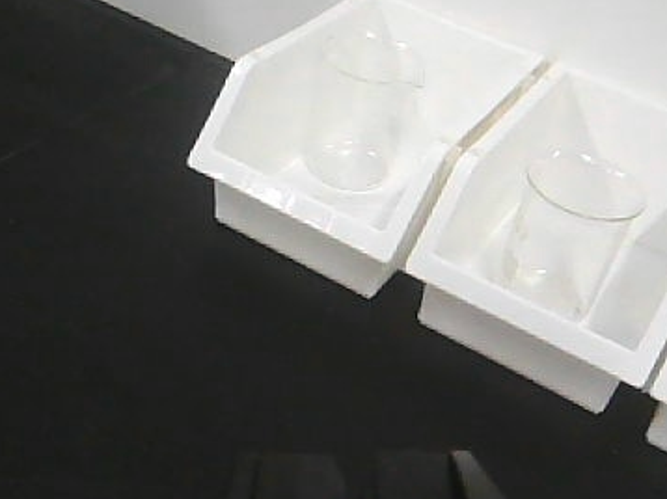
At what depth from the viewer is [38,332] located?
0.541 meters

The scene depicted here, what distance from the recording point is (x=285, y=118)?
66.4 centimetres

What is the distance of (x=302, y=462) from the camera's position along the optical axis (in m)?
0.118

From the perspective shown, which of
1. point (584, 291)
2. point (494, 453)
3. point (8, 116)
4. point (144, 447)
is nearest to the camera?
point (144, 447)

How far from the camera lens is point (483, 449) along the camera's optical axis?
0.530 m

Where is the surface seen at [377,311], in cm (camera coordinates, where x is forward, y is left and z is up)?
(60.6, -2.9, -4.1)

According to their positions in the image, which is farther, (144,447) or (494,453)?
(494,453)

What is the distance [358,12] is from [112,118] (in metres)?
0.210

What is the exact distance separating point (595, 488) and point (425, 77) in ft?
1.156

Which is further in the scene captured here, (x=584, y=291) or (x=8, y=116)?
(x=8, y=116)

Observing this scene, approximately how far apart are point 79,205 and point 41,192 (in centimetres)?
2.8

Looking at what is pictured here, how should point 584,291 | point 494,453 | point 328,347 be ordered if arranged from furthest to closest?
point 584,291, point 328,347, point 494,453

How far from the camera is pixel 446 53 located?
72.2 cm

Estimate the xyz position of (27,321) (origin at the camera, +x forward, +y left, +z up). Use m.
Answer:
(0.546, 0.180, -0.042)

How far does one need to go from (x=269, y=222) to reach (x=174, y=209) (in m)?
0.078

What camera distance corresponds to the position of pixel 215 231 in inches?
25.29

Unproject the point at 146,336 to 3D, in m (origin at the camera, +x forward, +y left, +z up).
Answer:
(0.554, 0.112, -0.052)

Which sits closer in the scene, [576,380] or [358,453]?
[358,453]

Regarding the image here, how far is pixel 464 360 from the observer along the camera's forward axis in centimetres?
58.4

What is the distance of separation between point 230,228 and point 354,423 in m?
0.188

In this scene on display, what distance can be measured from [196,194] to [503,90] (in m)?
0.232

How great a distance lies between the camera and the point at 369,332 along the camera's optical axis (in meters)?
0.589

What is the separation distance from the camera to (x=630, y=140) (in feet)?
2.242
